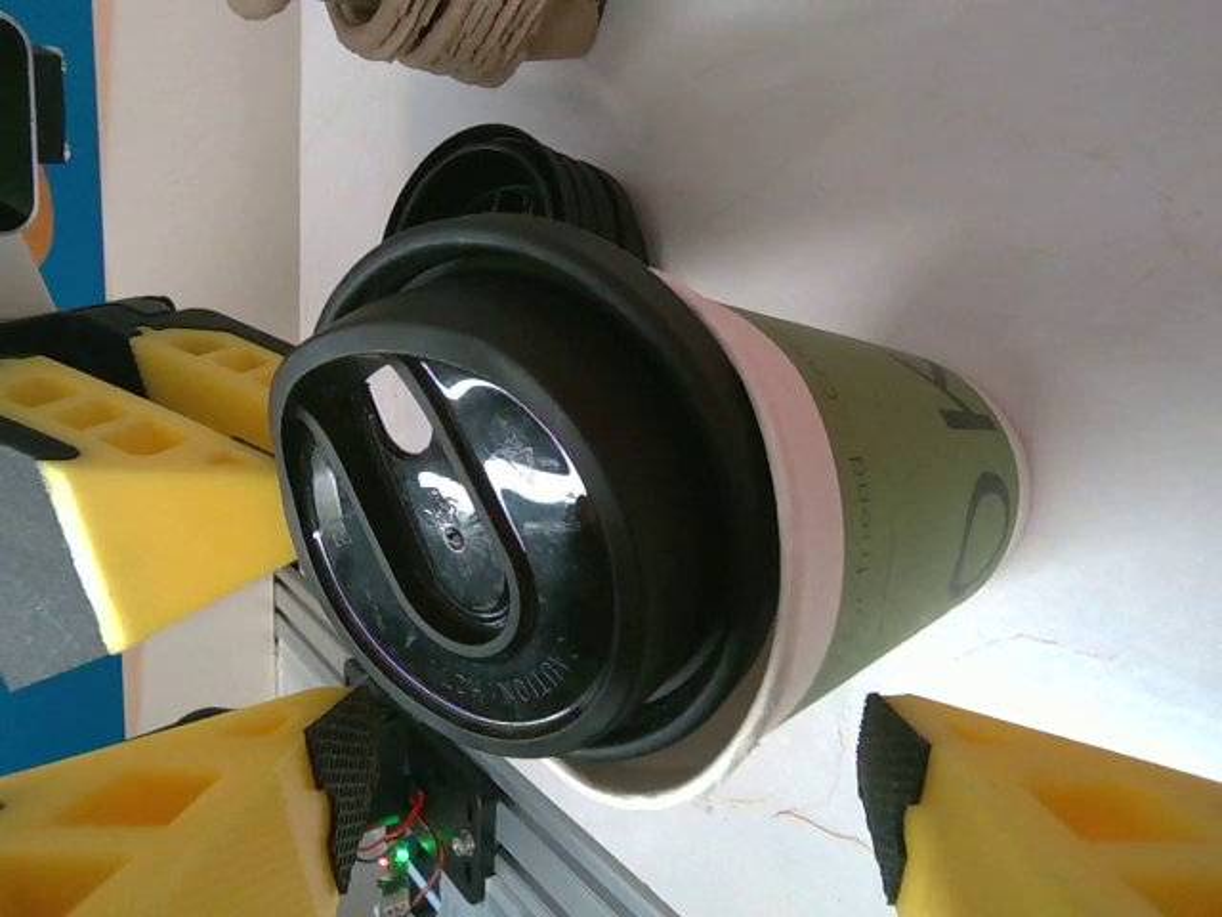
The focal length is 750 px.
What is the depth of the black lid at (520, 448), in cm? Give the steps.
True size: about 7.3 cm
Edges: (482, 217), (571, 754)
Size in pixels = sqrt((571 - 482)^2 + (754 - 217)^2) = 544 px
Distance = focal length * true size / size in pixels = 750 * 7.3 / 544 = 10.1 cm
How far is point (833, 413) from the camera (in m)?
0.110
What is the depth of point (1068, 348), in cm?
16.4
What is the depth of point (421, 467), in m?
0.109
